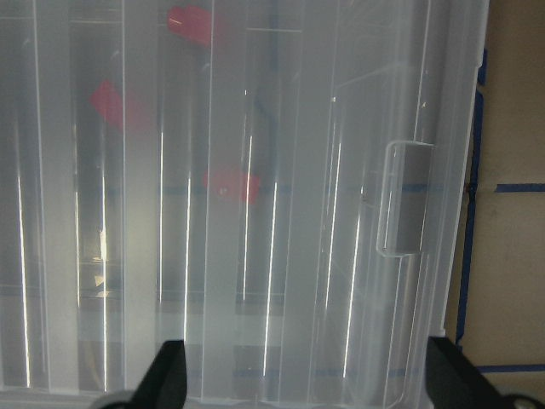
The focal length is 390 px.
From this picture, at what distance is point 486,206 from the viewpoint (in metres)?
0.482

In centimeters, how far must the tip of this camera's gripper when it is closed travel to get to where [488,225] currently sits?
41.2

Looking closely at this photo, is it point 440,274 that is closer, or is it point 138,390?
point 138,390

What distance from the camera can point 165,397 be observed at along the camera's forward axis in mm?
120

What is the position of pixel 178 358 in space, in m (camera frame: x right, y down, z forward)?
(-0.034, 0.054, 0.135)

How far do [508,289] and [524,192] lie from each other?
124 mm

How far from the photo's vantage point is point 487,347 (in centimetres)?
51.3

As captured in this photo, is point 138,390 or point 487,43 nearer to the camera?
point 138,390

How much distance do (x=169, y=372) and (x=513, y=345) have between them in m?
0.536

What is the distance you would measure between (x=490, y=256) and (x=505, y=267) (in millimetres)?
27

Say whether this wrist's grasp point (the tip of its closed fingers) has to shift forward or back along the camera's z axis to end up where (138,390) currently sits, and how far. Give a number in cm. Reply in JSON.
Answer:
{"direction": "back", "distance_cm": 4.8}

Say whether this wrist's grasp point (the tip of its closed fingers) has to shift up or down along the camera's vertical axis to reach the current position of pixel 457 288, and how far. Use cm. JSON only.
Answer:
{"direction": "down", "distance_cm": 5.0}

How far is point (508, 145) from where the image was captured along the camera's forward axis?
47.1cm

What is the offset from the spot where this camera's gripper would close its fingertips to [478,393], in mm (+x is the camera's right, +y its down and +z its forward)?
(45, -6, -50)

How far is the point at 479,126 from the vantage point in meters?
0.466

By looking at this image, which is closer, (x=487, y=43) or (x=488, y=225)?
(x=487, y=43)

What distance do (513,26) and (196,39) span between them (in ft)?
1.245

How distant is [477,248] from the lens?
49.0cm

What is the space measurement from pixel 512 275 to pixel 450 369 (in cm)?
44.8

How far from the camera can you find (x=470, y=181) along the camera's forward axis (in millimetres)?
477

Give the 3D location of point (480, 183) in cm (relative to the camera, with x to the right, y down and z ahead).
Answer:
(24.7, -2.2, 47.7)

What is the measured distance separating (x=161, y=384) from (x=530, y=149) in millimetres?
506

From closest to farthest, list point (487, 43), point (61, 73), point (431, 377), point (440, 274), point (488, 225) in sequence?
point (431, 377) → point (61, 73) → point (440, 274) → point (487, 43) → point (488, 225)

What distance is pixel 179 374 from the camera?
13.7 centimetres

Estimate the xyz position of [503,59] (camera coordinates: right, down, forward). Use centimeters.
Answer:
(26.2, -16.6, 45.5)

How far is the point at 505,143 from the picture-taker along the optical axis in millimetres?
471

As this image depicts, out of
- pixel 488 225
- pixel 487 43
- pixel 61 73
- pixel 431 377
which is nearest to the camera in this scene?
pixel 431 377
